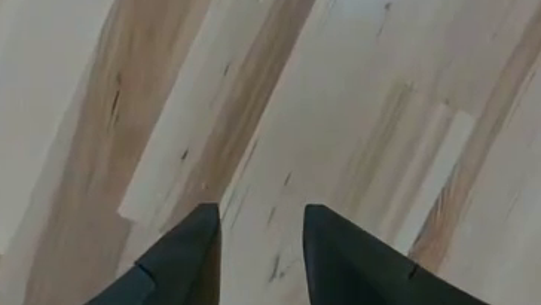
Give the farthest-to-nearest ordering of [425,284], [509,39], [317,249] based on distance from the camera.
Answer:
1. [509,39]
2. [317,249]
3. [425,284]

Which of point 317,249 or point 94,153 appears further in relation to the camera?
point 94,153

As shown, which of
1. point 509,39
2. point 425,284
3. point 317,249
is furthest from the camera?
point 509,39

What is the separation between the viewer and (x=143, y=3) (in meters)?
0.225

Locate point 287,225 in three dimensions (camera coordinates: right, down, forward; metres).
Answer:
(0.008, 0.034, 0.231)

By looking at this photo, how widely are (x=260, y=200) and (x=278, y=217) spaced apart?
0.039 feet

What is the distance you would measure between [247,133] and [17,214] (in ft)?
0.411

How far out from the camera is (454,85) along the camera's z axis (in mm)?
224

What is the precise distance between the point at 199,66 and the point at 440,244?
13.9 centimetres

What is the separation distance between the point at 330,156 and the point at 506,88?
0.082m

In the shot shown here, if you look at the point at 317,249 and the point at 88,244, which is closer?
the point at 317,249

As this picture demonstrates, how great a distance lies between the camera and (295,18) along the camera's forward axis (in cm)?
22.4

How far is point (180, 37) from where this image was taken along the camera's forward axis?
22.6 centimetres

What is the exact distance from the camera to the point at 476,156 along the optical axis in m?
0.226

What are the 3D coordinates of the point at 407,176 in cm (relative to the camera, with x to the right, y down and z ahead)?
(6.2, 1.1, 22.8)

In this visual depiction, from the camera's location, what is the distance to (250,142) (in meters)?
0.229

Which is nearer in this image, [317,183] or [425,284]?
[425,284]

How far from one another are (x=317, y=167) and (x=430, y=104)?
5.8cm

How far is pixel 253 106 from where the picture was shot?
22.7 cm

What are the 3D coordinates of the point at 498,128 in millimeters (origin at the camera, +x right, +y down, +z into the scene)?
(101, -11, 225)

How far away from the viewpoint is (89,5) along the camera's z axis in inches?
8.90

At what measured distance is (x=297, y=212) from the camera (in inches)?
9.07

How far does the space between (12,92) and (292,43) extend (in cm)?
14.1
